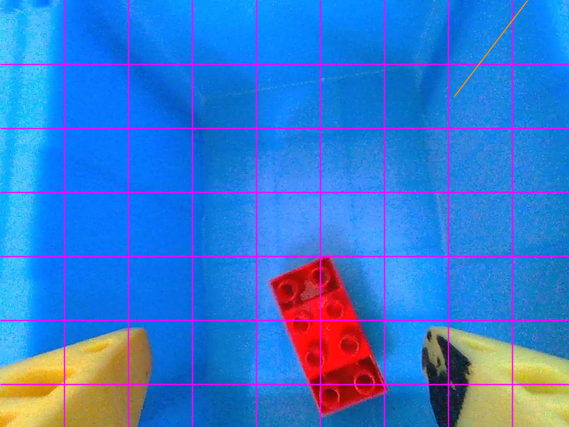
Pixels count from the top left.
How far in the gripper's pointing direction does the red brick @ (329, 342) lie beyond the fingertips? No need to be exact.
Something like 2 inches.
